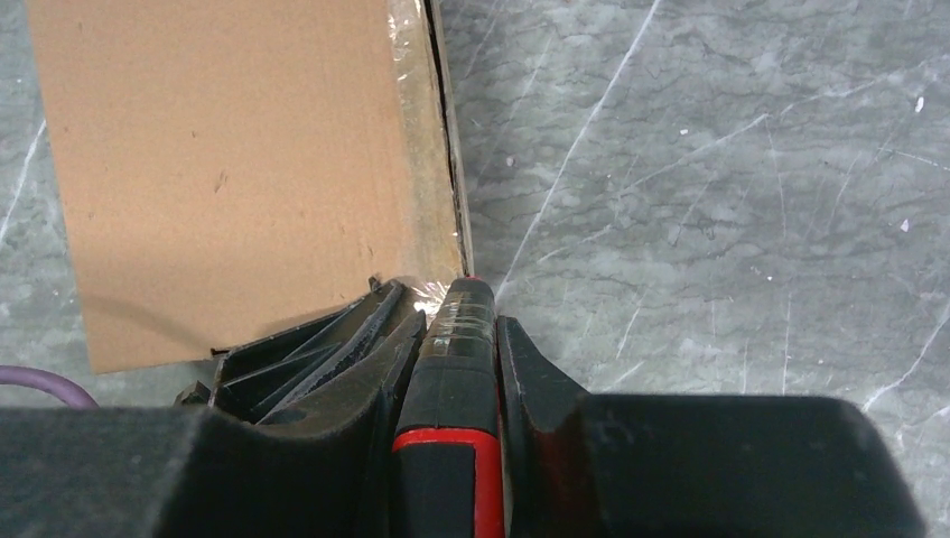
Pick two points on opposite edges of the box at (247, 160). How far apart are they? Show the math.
Physical size ≈ 18.4 cm
Endpoints: (59, 187), (454, 131)
Size in the image = √((454 − 59)² + (187 − 131)²) = 399 px
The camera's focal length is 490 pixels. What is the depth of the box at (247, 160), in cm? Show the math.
Depth = focal length × physical size / size in the image = 490 × 18.4 / 399 = 22.6 cm
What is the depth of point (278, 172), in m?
0.22
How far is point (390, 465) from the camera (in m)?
0.08
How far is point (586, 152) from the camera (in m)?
0.28
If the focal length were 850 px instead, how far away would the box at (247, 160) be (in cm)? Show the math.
Depth = focal length × physical size / size in the image = 850 × 18.4 / 399 = 39.2 cm
